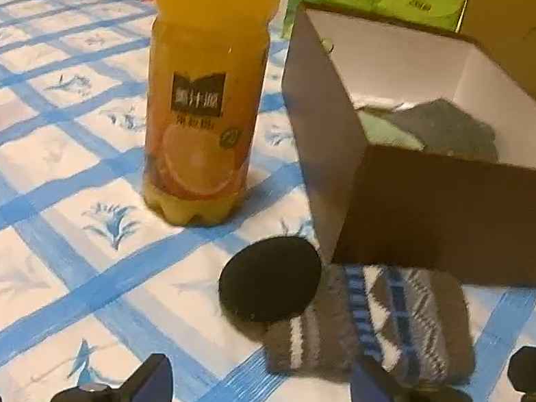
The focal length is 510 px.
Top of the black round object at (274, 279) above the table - 2.6 centimetres
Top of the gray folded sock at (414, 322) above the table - 2.6 centimetres
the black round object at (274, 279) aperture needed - 6.8 centimetres
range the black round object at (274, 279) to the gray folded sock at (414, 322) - 9.8 centimetres
